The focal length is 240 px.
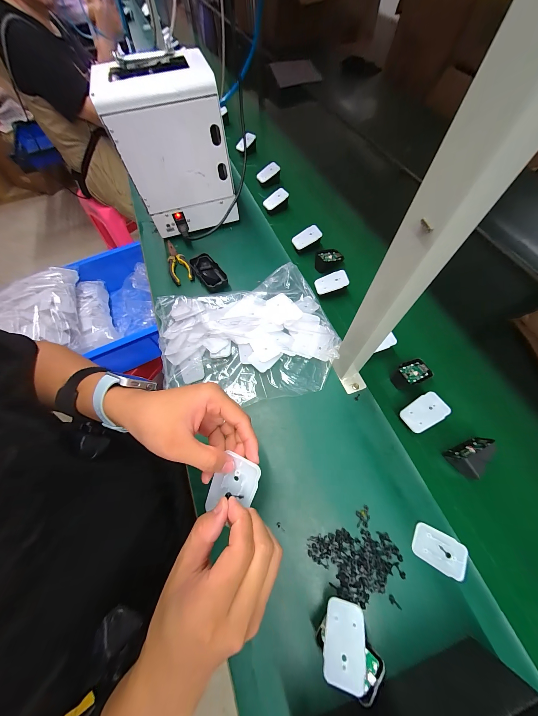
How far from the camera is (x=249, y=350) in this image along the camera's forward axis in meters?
0.464

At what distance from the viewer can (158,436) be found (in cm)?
21.2

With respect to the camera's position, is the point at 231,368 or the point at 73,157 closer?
the point at 231,368

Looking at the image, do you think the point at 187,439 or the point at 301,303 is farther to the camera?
the point at 301,303

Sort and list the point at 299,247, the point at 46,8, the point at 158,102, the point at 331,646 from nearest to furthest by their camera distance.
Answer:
the point at 331,646
the point at 158,102
the point at 299,247
the point at 46,8

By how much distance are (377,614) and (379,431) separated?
233 mm

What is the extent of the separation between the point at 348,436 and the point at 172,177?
0.647 metres

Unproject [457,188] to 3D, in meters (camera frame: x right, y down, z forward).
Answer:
(0.123, -0.110, 0.154)

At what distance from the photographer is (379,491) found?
0.365 m

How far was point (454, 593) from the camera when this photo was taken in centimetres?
31.1

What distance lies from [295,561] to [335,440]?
0.178m

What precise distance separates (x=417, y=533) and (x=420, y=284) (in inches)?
13.65

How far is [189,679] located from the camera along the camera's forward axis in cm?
17.1

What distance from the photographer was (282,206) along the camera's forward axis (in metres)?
0.667

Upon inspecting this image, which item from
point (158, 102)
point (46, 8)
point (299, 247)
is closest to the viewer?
point (158, 102)

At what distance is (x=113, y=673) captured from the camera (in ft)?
0.667

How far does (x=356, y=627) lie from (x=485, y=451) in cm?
30.2

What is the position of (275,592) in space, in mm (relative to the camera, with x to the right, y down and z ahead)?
(8, 316, 318)

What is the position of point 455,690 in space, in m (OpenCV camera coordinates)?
(0.195, 0.348, 0.247)

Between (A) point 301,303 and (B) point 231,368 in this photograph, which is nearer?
(B) point 231,368

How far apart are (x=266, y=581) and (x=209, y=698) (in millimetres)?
1101

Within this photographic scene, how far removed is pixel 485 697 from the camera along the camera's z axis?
23.2 centimetres

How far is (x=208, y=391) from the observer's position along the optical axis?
236 mm
